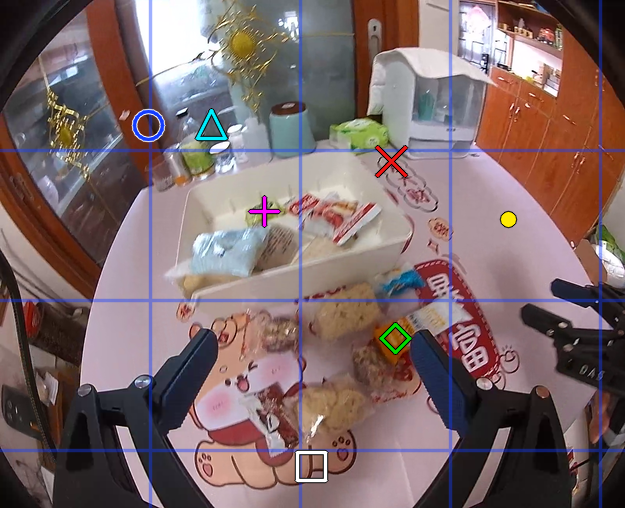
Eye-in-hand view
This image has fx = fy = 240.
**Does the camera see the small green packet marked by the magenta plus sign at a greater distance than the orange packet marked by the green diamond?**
Yes

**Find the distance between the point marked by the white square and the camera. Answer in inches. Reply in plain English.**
Roughly 8.2 inches from the viewpoint.

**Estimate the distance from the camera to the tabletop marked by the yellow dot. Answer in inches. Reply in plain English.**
About 16.0 inches from the camera.

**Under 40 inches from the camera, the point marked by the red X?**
Yes

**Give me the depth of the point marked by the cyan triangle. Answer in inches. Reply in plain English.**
About 21.6 inches.

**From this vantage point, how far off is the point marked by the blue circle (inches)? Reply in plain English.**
Estimated at 18.4 inches.

